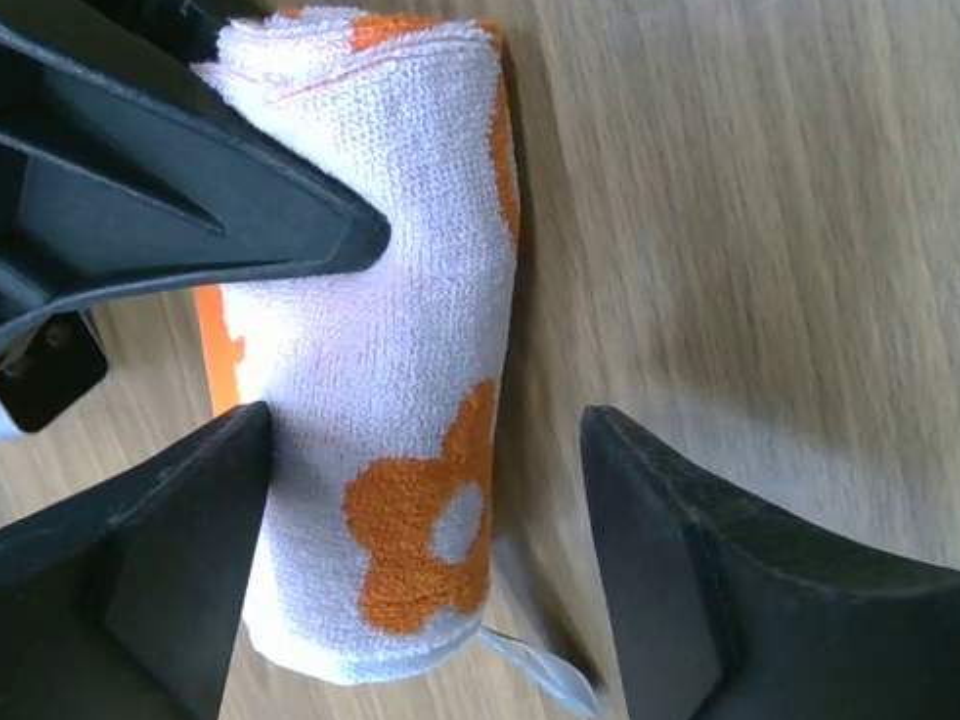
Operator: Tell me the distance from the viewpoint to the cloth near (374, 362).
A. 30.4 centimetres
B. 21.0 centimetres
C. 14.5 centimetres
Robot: C
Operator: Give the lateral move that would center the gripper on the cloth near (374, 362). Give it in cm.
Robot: 0.9 centimetres to the left
